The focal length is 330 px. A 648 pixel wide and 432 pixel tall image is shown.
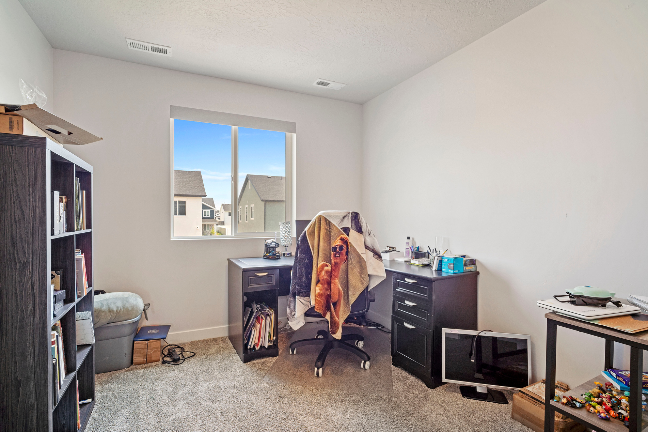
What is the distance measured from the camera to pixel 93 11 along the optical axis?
225 cm

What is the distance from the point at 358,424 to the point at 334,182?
2.65 m

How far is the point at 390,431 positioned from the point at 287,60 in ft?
9.57

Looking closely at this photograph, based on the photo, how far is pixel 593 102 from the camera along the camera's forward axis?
196 cm

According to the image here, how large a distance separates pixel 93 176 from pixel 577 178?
3.65 meters

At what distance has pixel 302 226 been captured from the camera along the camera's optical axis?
3402 millimetres

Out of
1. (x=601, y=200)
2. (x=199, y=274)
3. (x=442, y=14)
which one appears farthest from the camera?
(x=199, y=274)

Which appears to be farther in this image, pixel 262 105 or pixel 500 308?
pixel 262 105

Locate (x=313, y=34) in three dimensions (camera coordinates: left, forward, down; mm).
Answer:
(79, 2558, -1384)

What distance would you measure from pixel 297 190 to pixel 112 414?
251 centimetres

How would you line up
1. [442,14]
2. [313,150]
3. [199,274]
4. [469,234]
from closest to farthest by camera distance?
[442,14]
[469,234]
[199,274]
[313,150]

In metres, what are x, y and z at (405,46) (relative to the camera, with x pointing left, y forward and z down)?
(-0.66, 2.74, -1.39)

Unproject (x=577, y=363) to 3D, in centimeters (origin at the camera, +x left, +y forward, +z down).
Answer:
(-155, 202, 91)

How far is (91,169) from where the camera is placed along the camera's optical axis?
6.55 ft

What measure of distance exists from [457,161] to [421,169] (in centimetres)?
42

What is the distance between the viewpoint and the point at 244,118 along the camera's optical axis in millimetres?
3462

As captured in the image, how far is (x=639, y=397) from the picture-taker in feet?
4.08

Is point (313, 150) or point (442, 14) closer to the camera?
point (442, 14)

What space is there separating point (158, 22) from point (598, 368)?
11.9ft

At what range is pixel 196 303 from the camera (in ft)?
10.6

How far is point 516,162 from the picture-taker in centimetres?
240

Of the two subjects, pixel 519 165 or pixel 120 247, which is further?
pixel 120 247

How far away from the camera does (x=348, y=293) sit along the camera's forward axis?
250 cm
